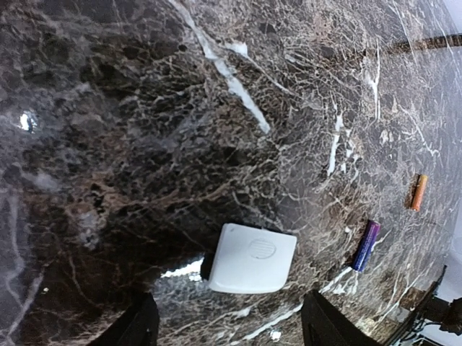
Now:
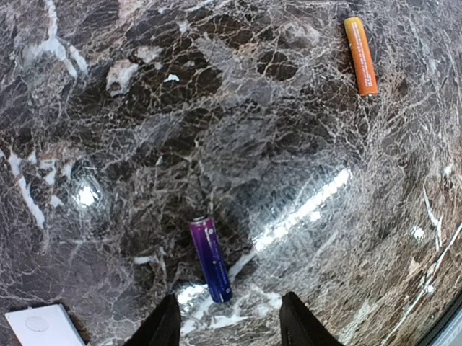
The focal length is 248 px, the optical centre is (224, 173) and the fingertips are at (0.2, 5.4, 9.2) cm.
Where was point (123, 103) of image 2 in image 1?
[381, 150]
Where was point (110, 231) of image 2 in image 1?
[349, 205]
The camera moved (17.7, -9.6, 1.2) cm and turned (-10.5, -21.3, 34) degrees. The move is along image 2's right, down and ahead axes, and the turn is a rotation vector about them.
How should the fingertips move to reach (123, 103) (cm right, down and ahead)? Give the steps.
Match in image 1: (381, 150)
Lens distortion: too large to triangulate
Depth: about 9.5 cm
Right of the camera: about -4.2 cm
Down from the camera: about -3.0 cm
From the fingertips = (right, down, depth) - fingertips = (-4.2, -3.0, 9.5) - (0.2, 5.4, 9.2) = (-4.4, -8.4, 0.3) cm
If I closed now, would that point be between the fingertips? no
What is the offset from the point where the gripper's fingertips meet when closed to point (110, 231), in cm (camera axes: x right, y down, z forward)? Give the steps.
Match in image 1: (349, 205)
Lens distortion: too large to triangulate
Depth: about 10.1 cm
Right of the camera: about -5.1 cm
Down from the camera: about 2.6 cm
From the fingertips = (right, down, depth) - fingertips = (-5.1, 2.6, 10.1) - (0.2, 5.4, 9.2) = (-5.3, -2.8, 0.9) cm
If I closed now, would that point be between the fingertips? no
